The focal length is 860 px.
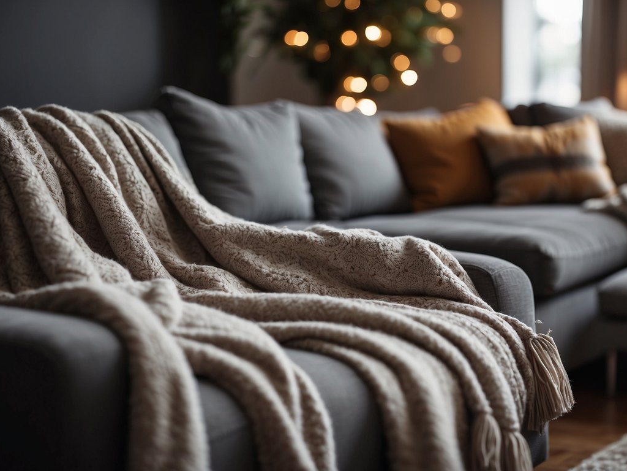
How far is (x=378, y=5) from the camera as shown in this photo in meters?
4.63

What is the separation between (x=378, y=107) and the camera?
18.1 feet

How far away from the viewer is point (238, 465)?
110cm

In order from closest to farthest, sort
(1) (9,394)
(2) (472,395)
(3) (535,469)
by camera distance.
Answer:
(1) (9,394) → (2) (472,395) → (3) (535,469)

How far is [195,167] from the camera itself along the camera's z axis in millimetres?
2395

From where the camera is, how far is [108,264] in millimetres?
1493

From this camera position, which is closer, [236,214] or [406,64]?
[236,214]

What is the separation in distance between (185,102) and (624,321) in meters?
1.41

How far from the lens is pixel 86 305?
1.17 m

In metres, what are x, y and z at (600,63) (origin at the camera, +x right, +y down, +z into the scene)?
(1.51, -0.91, 4.49)

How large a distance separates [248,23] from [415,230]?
245cm

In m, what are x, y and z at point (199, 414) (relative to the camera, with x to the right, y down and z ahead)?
(-0.13, 0.21, 1.03)

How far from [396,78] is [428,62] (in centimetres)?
37

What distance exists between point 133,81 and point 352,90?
117 centimetres

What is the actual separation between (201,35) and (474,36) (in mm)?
1607

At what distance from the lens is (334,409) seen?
3.90 feet

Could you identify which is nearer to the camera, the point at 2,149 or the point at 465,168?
the point at 2,149

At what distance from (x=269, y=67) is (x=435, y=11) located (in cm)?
109

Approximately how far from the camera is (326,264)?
1648 mm

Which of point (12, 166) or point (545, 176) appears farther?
point (545, 176)

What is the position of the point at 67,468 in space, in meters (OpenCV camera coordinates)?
(-0.29, 0.28, 1.04)

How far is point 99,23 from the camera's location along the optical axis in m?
4.22

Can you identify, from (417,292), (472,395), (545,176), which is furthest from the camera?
(545,176)
